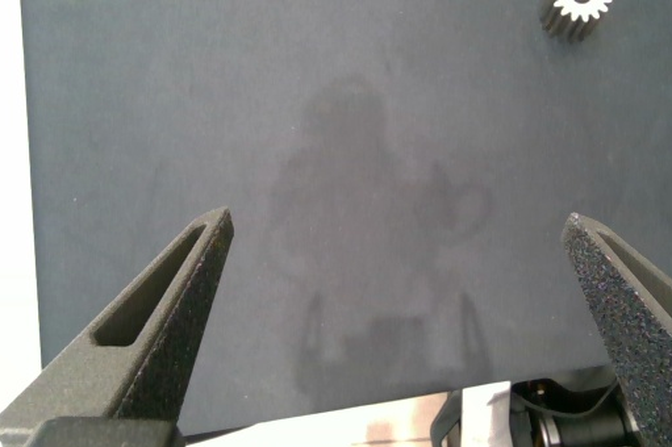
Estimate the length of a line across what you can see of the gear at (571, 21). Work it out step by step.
Actual size ≈ 4.0 cm
Edges: (541, 21), (597, 21)
Size in the image = 597 − 541 = 56 px
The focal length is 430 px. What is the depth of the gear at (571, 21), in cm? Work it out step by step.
Distance = focal length × actual size / size in the image = 430 × 4.0 / 56 = 30.7 cm
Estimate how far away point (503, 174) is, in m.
0.32
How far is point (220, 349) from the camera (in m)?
0.31
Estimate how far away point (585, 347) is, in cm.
29.8
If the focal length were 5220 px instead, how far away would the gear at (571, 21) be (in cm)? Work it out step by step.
Distance = focal length × actual size / size in the image = 5220 × 4.0 / 56 = 372.9 cm
